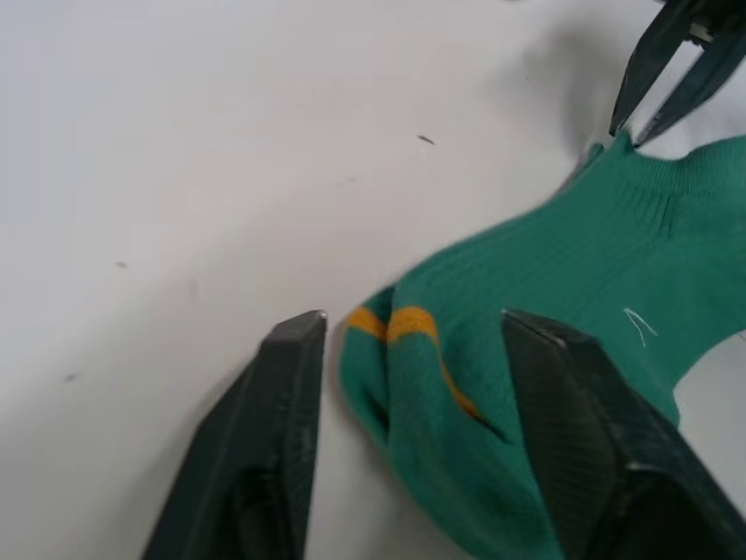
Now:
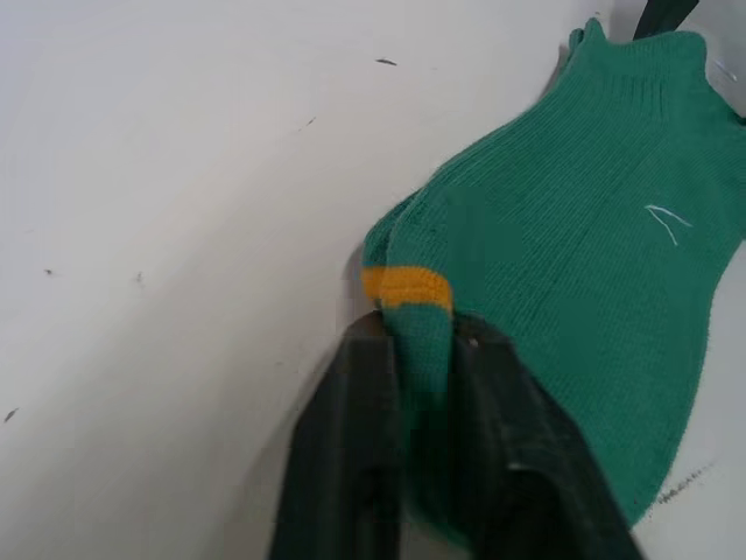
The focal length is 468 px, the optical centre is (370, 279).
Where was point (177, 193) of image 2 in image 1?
[236, 210]
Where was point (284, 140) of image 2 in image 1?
[331, 184]
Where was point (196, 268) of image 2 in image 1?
[241, 277]
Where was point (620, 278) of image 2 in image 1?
hidden
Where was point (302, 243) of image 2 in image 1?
[332, 273]
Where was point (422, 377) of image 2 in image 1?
[417, 403]
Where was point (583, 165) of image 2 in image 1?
[580, 254]
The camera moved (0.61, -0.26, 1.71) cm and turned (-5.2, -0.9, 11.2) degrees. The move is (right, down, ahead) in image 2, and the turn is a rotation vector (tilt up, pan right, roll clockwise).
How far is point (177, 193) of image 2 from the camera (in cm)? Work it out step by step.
Match in image 1: (236, 210)
Lens distortion: small
Without the rotation = (236, 210) rotated by (5.2, 0.9, -11.2) degrees = (227, 194)
Disparity in x = 227 − 177 = 50 px
Pixels from centre = 227 − 370 = -143 px
Depth = (focal length × move right − pixels from centre × move ahead) / disparity = (468 × 0.61 − (-143) × 1.71) / 50 = (285.48 − (-244.53)) / 50 = 530.01 / 50 = 10.6 cm
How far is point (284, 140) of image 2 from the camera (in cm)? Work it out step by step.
Match in image 1: (331, 184)
Lens distortion: small
Without the rotation = (331, 184) rotated by (5.2, 0.9, -11.2) degrees = (315, 148)
Disparity in x = 315 − 284 = 31 px
Pixels from centre = 315 − 370 = -55 px
Depth = (focal length × move right − pixels from centre × move ahead) / disparity = (468 × 0.61 − (-55) × 1.71) / 31 = (285.48 − (-94.05)) / 31 = 379.53 / 31 = 12.2 cm
